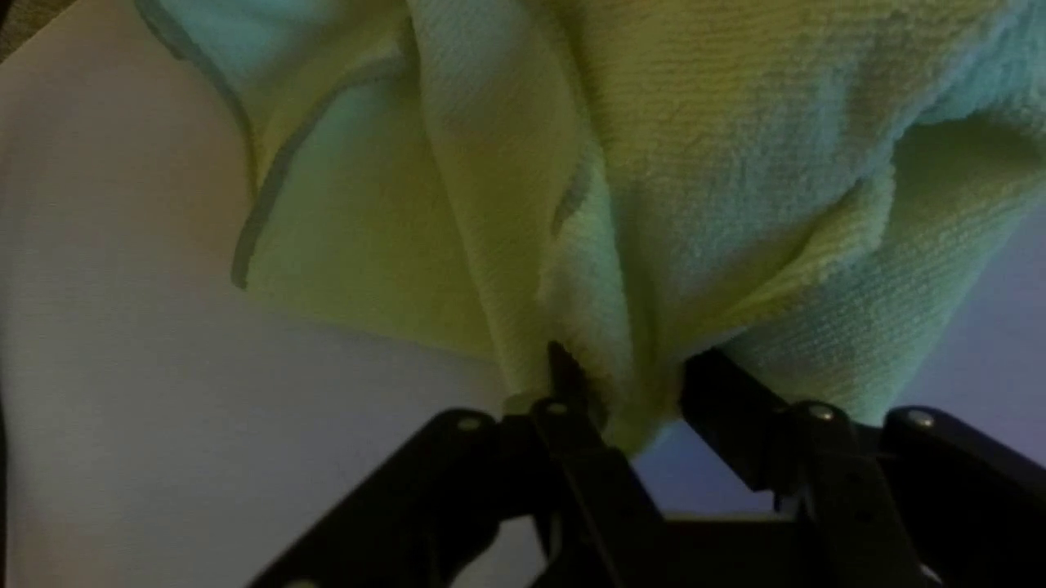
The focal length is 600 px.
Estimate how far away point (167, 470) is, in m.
0.240
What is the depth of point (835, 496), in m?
0.091
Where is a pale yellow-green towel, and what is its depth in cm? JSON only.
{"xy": [760, 188], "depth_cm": 12.8}
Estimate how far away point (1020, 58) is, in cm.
11.9
